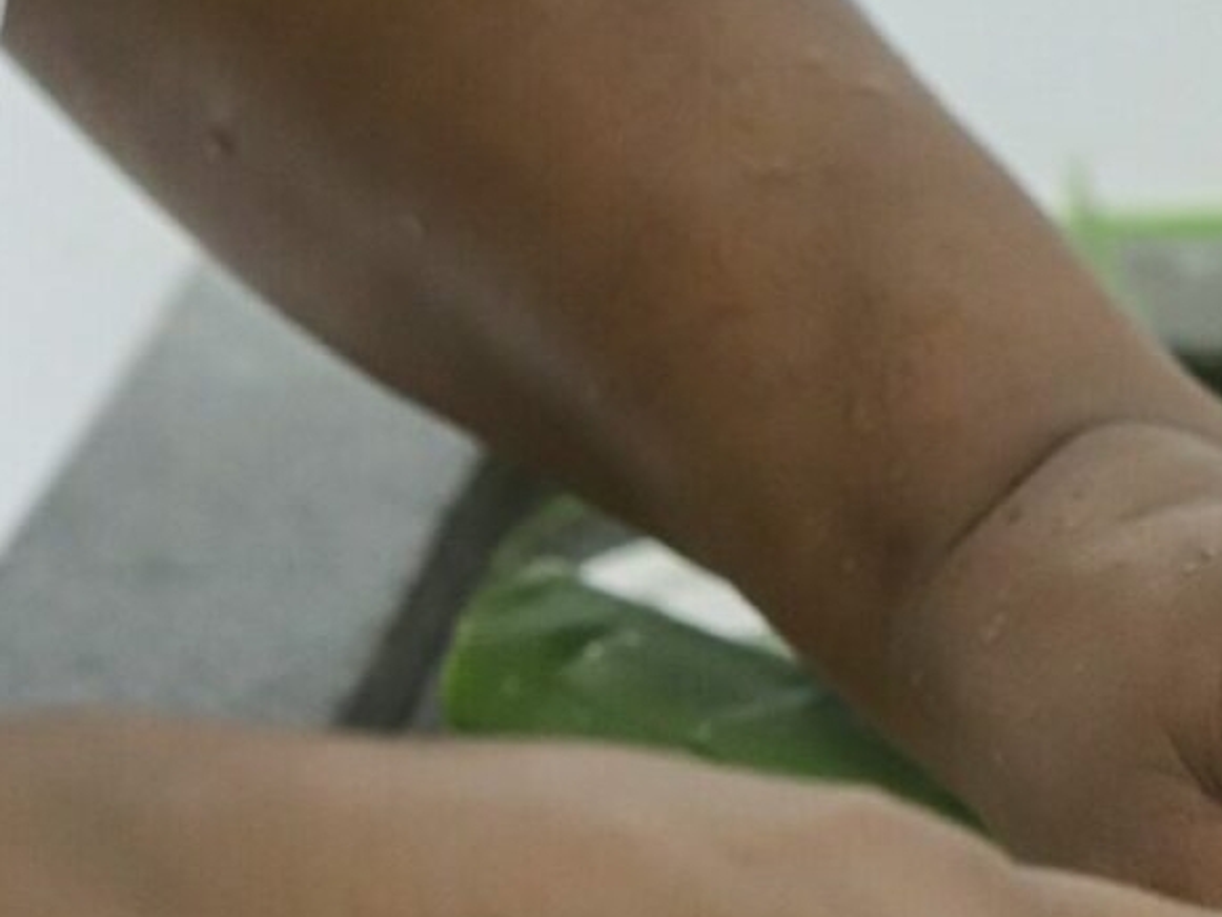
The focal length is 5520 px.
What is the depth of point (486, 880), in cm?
59.1
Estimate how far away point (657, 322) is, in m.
0.821
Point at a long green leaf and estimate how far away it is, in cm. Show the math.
Position in the image: (655, 684)
Opposite edges: (459, 629), (955, 806)
Apparent span = sqrt((955 - 459)**2 + (806 - 629)**2) = 527 px
Actual span ~ 8.2 cm
Depth = focal length * actual span / apparent span = 5520 * 8.2 / 527 = 85.9 cm
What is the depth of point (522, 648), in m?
0.871
